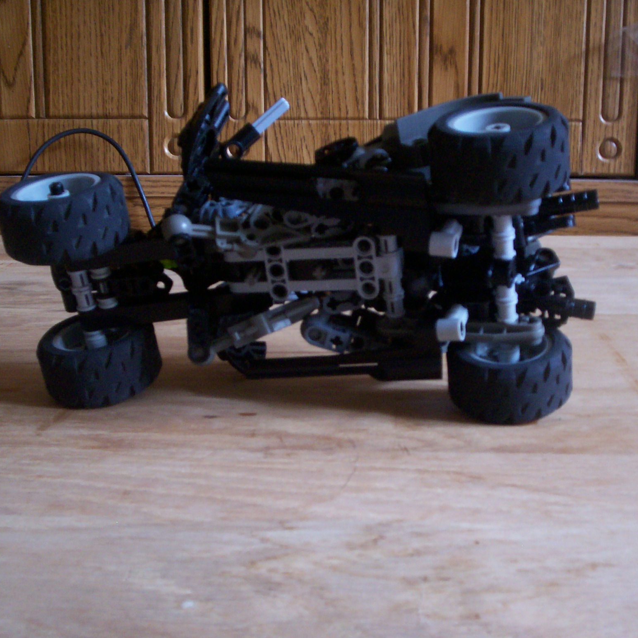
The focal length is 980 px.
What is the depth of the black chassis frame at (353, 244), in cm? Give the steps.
Edge pixels: (59, 282), (592, 302)
Real span ~ 19.1 cm
Span in pixels = sqrt((592 - 59)**2 + (302 - 282)**2) = 533 px
Distance = focal length * real span / span in pixels = 980 * 19.1 / 533 = 35.1 cm
